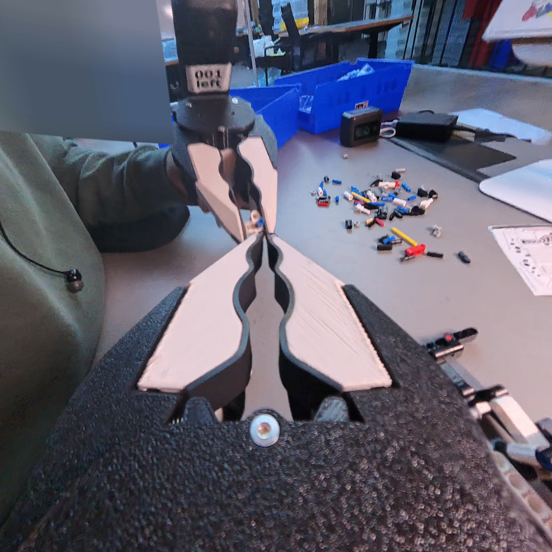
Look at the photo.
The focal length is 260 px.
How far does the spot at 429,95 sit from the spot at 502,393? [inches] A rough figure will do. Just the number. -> 159
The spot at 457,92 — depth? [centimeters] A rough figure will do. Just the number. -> 301
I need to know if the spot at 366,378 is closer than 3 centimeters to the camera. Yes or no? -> No.
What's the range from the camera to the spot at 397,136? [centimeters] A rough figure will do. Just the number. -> 56
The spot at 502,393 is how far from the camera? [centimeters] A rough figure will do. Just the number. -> 17
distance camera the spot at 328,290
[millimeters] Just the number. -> 95
